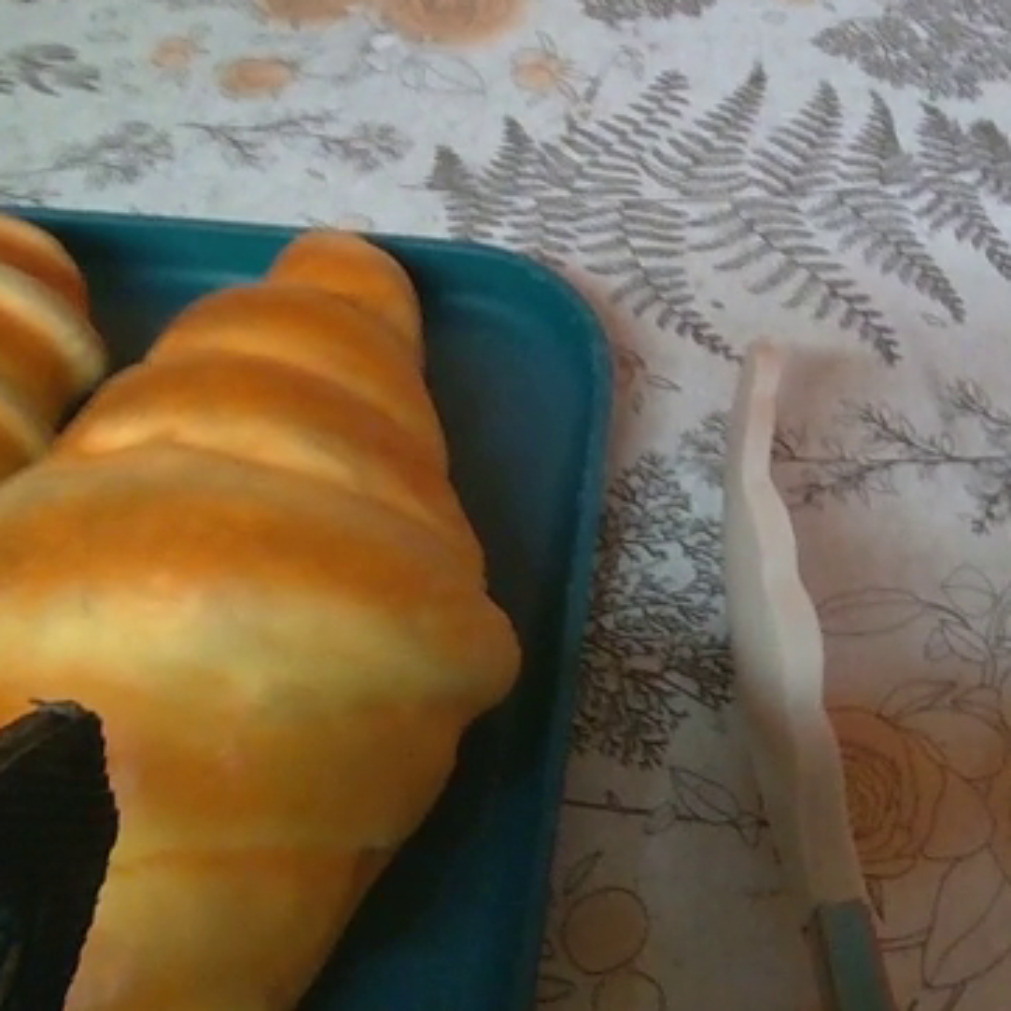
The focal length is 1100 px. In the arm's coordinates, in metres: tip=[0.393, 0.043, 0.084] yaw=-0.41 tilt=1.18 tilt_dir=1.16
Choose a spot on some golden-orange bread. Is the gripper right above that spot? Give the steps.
Golden-orange bread: at (239, 561)
Where the gripper would land: (625, 964)
Error right in the image ≈ -0.046 m
Error up in the image ≈ 0.031 m
Image right, in the arm's axes = (cos(yaw), sin(yaw)) = (cos(-0.41), sin(-0.41)) = (0.917, -0.399)
Image up, in the arm's axes = (-sin(yaw), cos(yaw)) = (0.399, 0.917)
Move = error right × image right + error up × image up = -0.046 × (0.917, -0.399) + 0.031 × (0.399, 0.917) = (-0.030, 0.047) m
Goal = tip + move = (0.393, 0.043) + (-0.030, 0.047) = (0.363, 0.090) m
Distance to move = √((-0.030)² + 0.047²) = 0.056 m
Lined up (within 0.02 m)? 0.056 ≥ 0.02, so no
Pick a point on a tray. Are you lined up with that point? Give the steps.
Tray: at (438, 959)
Where the gripper would land: (625, 964)
Error right in the image ≈ -0.026 m
Error up in the image ≈ 0.000 m
Image right, in the arm's axes = (cos(yaw), sin(yaw)) = (cos(-0.41), sin(-0.41)) = (0.917, -0.399)
Image up, in the arm's axes = (-sin(yaw), cos(yaw)) = (0.399, 0.917)
Move = error right × image right + error up × image up = -0.026 × (0.917, -0.399) + 0.000 × (0.399, 0.917) = (-0.024, 0.010) m
Goal = tip + move = (0.393, 0.043) + (-0.024, 0.010) = (0.369, 0.053) m
Distance to move = √((-0.024)² + 0.010²) = 0.026 m
Lined up (within 0.02 m)? 0.026 ≥ 0.02, so no
